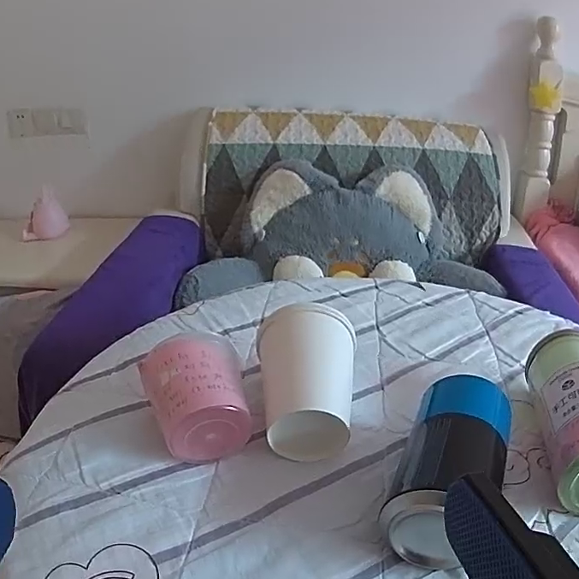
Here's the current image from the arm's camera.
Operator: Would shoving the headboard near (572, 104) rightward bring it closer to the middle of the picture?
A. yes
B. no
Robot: B. no
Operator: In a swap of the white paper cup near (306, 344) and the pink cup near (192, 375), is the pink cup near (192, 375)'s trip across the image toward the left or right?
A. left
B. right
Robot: B. right
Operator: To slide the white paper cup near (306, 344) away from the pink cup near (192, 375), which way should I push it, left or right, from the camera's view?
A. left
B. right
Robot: B. right
